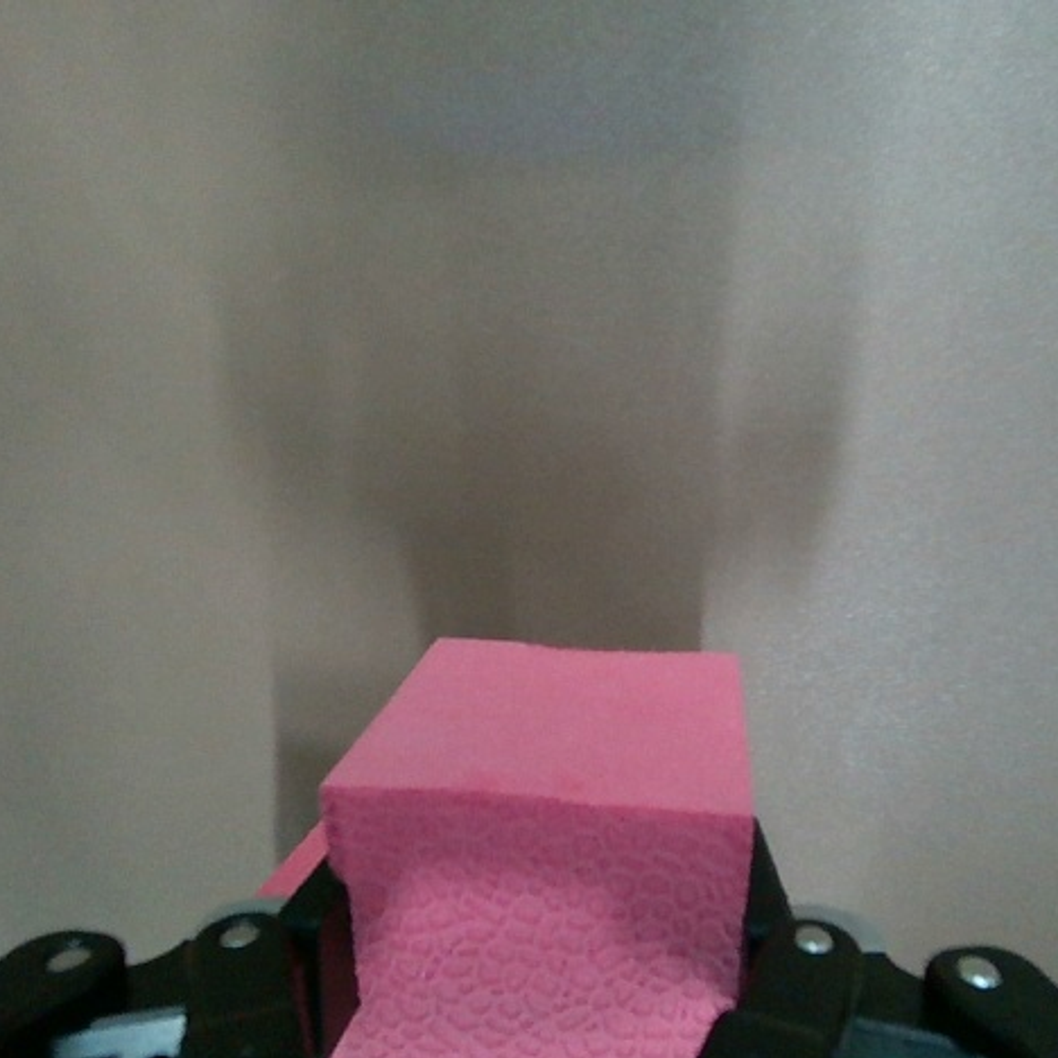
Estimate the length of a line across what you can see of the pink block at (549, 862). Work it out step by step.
True span: about 5.9 cm
Edge pixels: (332, 861), (748, 864)
Apparent span = sqrt((748 - 332)^2 + (864 - 861)^2) = 416 px
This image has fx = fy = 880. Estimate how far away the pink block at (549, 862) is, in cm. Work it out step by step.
Depth = focal length * true span / apparent span = 880 * 5.9 / 416 = 12.5 cm
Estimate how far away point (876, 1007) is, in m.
0.107
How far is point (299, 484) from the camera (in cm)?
22.3
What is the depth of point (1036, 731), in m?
0.209
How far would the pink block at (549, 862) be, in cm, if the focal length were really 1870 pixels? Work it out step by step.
Depth = focal length * true span / apparent span = 1870 * 5.9 / 416 = 26.5 cm
